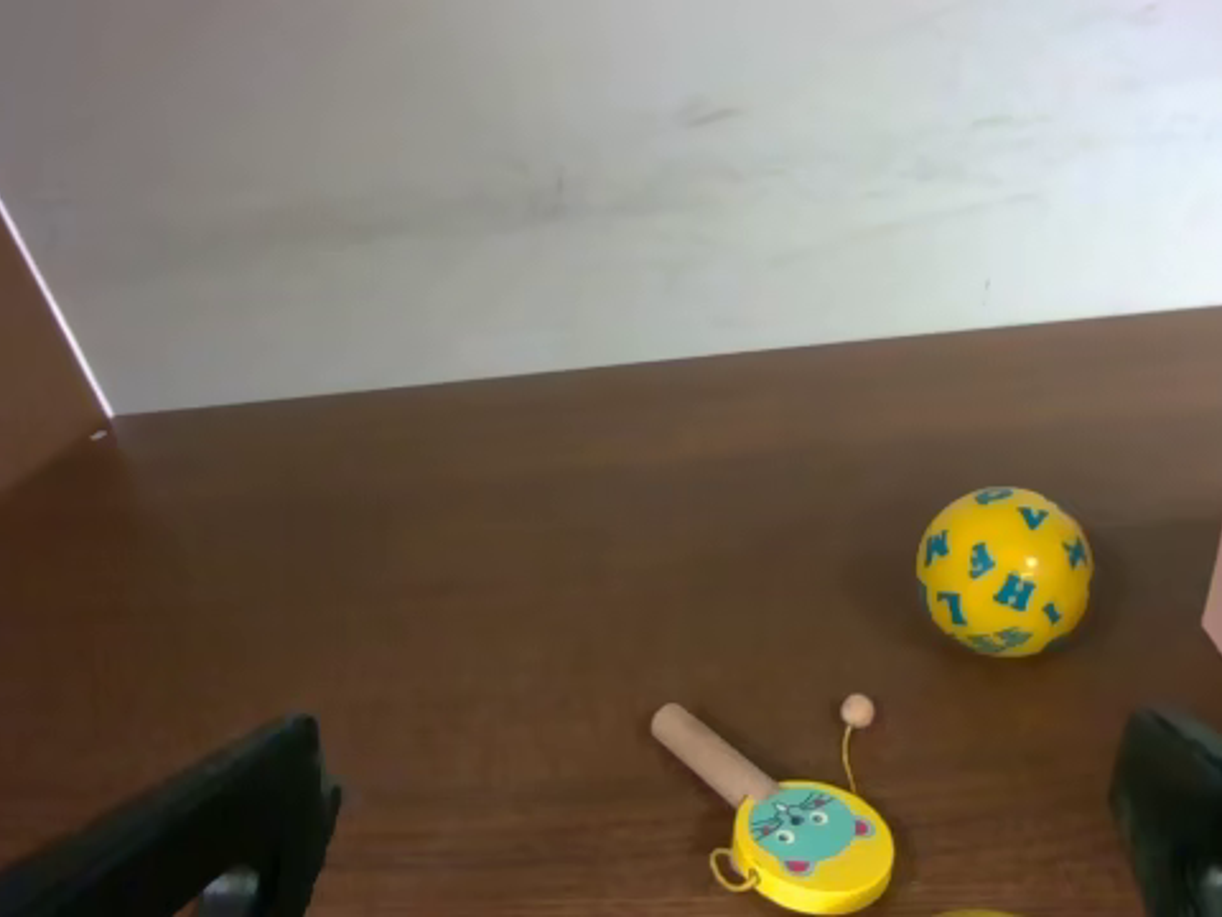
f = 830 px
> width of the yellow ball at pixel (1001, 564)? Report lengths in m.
around 0.066m
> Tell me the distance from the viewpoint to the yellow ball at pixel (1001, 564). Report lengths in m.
around 0.314m
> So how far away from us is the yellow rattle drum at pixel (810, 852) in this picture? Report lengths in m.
around 0.253m
